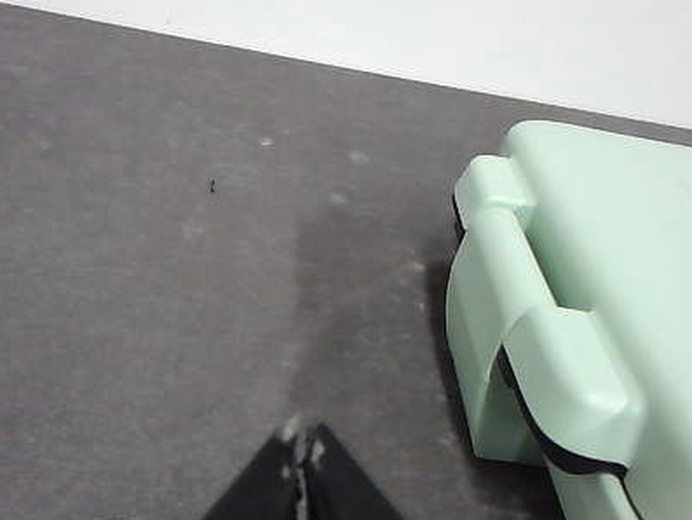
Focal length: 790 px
For the spot at (88, 245) versus the spot at (546, 341), closer to the camera is the spot at (546, 341).
From where the picture was taken, the spot at (314, 440) is about 4.9 inches away.
The direct distance between the spot at (46, 138) and the spot at (356, 34) works out to 12.8 inches.
From the camera's viewpoint, the farther of the spot at (356, 34) and the spot at (46, 138) is the spot at (356, 34).
